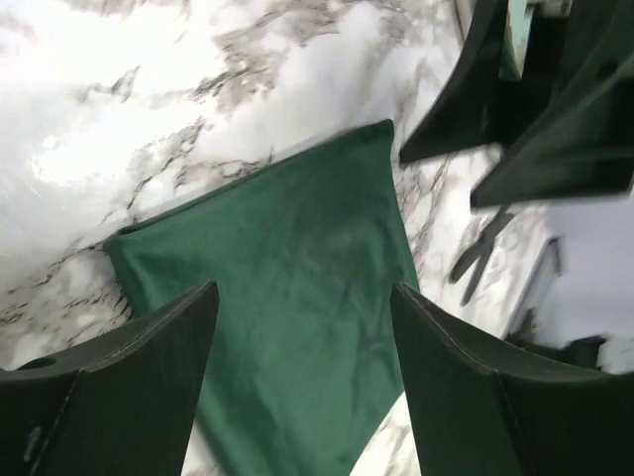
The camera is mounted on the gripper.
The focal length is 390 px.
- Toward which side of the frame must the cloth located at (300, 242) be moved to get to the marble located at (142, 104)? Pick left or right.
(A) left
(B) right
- A
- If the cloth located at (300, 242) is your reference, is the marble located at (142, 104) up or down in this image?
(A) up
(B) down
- A
